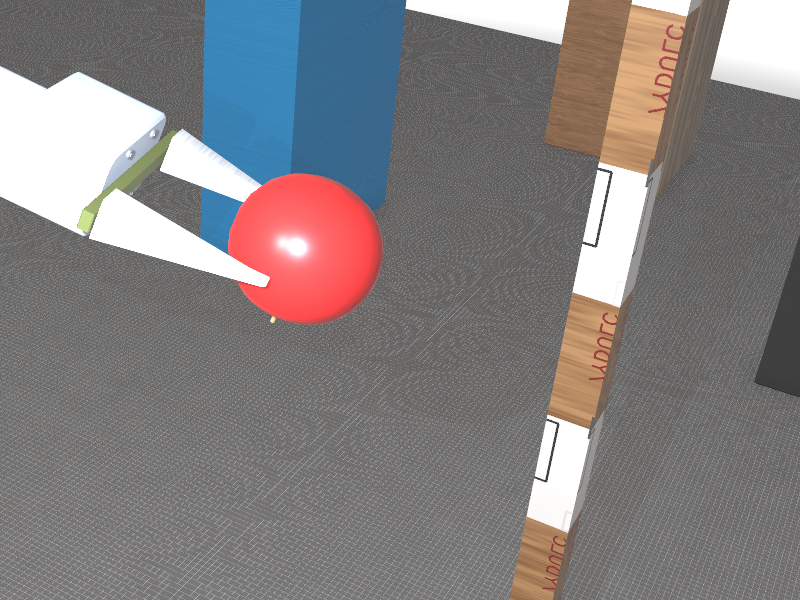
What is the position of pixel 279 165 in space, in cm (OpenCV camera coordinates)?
(-26.0, -29.0, 239.0)

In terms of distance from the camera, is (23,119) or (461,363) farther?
(461,363)

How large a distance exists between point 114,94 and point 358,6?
195.4 centimetres

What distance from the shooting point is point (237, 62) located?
7.654ft

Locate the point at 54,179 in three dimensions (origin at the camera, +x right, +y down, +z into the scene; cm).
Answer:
(-15.9, -5.5, 50.9)

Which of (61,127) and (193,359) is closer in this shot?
(61,127)

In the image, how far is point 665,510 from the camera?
190.9 centimetres

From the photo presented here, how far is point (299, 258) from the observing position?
1.690 ft

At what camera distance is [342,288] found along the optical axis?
0.53 metres

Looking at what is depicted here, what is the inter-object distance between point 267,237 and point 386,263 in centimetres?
209.6

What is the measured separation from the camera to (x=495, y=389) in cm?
218.6

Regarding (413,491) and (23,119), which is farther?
(413,491)

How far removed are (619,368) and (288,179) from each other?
6.075ft

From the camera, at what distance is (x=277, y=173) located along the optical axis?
240.1 cm

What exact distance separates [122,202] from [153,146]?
0.08m

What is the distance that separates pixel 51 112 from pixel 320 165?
6.571 feet

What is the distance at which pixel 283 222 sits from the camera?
517 millimetres

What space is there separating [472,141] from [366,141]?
2.519 ft

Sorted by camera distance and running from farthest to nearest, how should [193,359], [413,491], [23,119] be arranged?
[193,359] → [413,491] → [23,119]

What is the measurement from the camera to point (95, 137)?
511 mm

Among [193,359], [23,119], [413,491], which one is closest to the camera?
[23,119]

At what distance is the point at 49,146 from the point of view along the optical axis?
503mm

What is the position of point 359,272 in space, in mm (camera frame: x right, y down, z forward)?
(-19, -13, 529)
